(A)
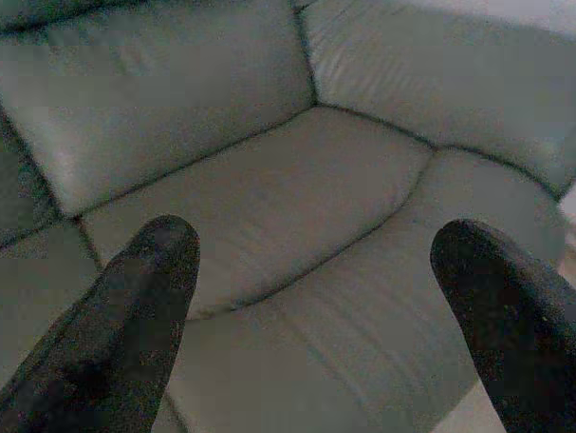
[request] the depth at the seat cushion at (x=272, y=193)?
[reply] 62.2 centimetres or so.
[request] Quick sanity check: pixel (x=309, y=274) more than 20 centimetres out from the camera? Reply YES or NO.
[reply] YES
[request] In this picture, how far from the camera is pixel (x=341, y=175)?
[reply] Around 65.5 centimetres.
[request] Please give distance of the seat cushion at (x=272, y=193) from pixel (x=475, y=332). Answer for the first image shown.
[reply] 54.6 centimetres or so.
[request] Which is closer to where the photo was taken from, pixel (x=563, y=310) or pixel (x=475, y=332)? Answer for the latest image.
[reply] Pixel (x=563, y=310), it seems.
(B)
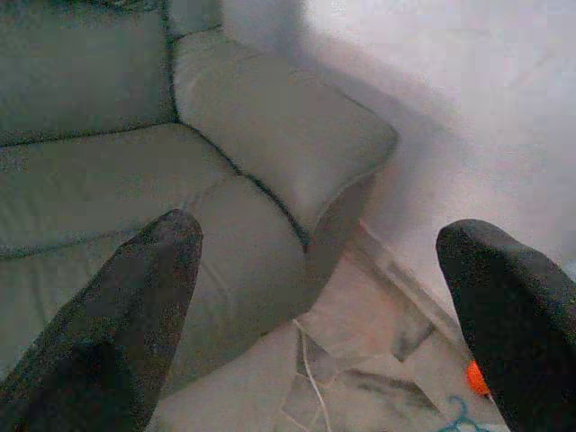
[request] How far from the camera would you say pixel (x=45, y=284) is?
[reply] Around 48.4 centimetres.
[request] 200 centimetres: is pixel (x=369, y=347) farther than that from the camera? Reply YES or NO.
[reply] NO
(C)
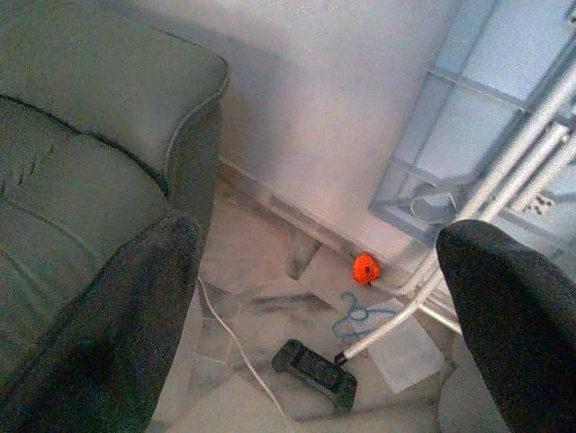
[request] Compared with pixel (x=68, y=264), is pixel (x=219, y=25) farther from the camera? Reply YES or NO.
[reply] YES
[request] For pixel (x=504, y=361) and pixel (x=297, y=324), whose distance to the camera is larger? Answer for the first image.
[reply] Pixel (x=297, y=324) is further away.
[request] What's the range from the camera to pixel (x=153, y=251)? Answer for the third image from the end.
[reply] About 8.0 centimetres from the camera.
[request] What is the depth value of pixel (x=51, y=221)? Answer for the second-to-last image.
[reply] The camera is 58.2 centimetres from pixel (x=51, y=221).
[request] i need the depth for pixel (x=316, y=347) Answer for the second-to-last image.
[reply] That's 95.4 centimetres.
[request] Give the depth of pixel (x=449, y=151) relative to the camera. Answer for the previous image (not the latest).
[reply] The camera is 92.2 centimetres from pixel (x=449, y=151).
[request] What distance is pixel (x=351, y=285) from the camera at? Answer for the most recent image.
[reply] 111.4 centimetres, roughly.
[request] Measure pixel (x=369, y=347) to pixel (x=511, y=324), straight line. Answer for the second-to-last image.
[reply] Around 99.5 centimetres, point to point.
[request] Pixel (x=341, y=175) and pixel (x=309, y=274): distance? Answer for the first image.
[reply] I'd say 21.1 centimetres.
